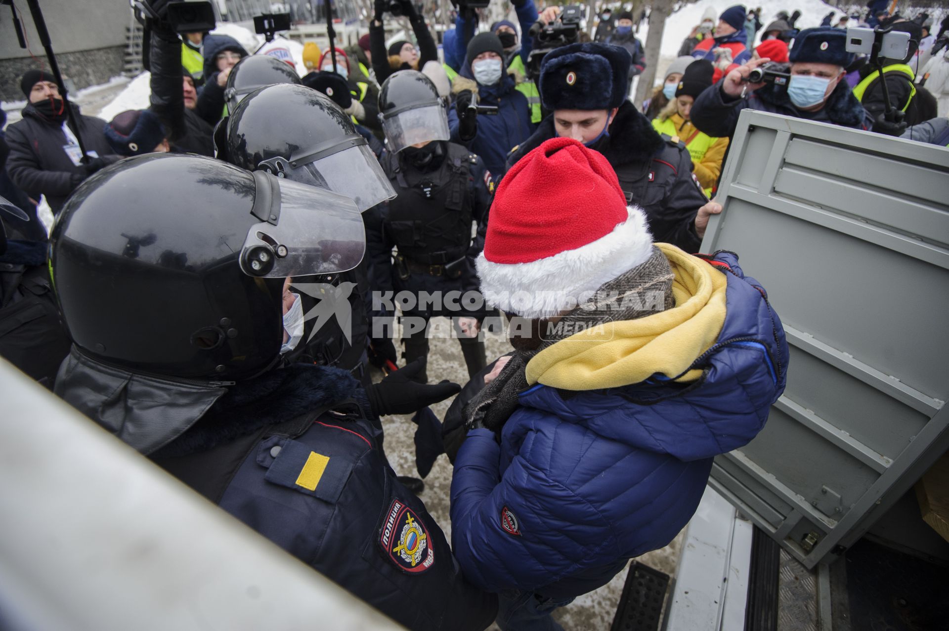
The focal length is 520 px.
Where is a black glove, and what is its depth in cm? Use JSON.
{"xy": [407, 392], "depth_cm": 89.3}
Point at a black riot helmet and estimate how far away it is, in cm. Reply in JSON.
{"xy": [193, 262], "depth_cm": 61.4}
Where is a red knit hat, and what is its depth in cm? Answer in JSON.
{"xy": [559, 231], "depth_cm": 64.0}
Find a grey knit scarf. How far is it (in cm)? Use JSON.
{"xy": [594, 312], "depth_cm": 65.6}
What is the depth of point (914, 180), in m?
0.857
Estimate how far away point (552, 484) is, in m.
0.616
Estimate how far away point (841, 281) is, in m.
1.003
